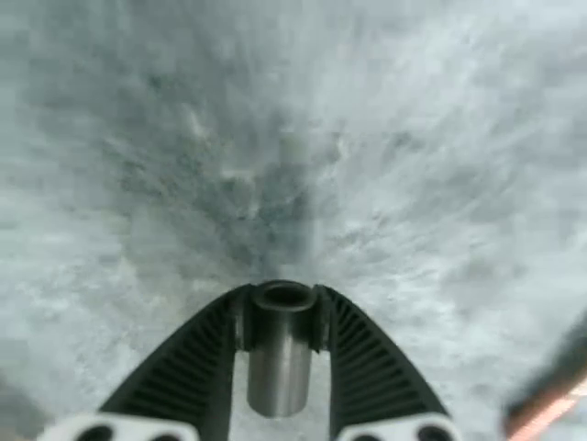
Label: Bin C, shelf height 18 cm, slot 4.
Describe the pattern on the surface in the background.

mottled, blotchy grey

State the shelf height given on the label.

The shelf height is 18 cm.

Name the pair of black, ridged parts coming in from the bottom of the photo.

gripper fingers

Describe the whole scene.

Two black, ridged gripper fingers hold a shiny grey metal cylinder with an open top. Behind them is a blurry, mottled grey surface. A blurred dark and orange-pink object is partly visible at the lower right edge.

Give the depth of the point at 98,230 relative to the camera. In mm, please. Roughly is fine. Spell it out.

one hundred forty-two millimetres

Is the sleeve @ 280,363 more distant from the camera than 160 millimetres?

no

